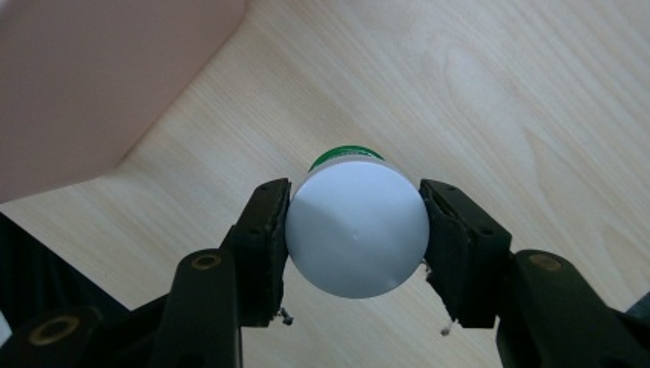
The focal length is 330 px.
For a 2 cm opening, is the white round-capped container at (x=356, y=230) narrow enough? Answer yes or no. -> No
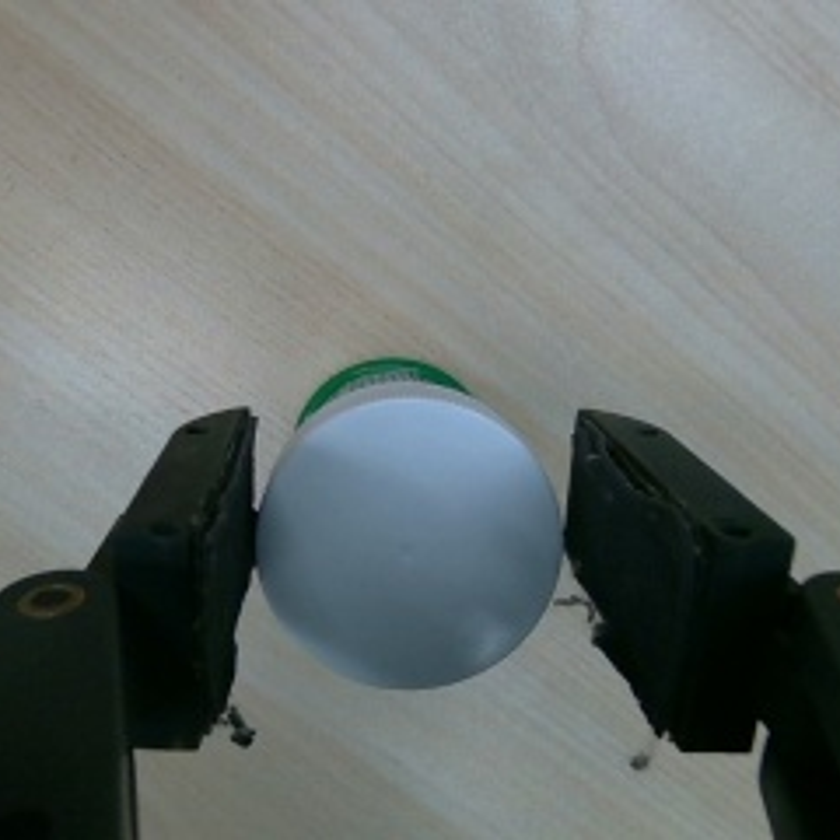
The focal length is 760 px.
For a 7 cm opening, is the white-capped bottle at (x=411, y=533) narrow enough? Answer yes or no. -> Yes
